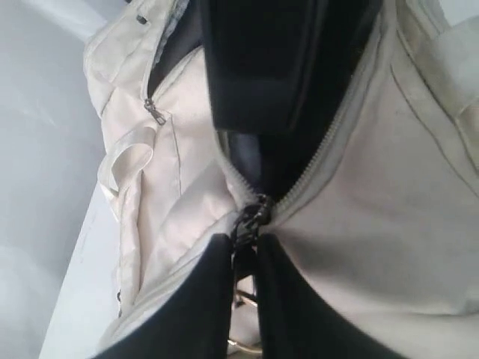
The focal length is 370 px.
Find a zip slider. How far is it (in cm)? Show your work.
Pixel: (150, 106)
Opposite edges: (145, 99), (163, 124)
Size in the image = sqrt((163 - 145)**2 + (124 - 99)**2) = 31 px
True size ~ 3.7 cm
Depth = focal length * true size / size in the image = 370 * 3.7 / 31 = 44.2 cm
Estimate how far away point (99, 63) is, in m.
0.378
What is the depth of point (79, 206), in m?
0.682
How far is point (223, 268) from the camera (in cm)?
9.2
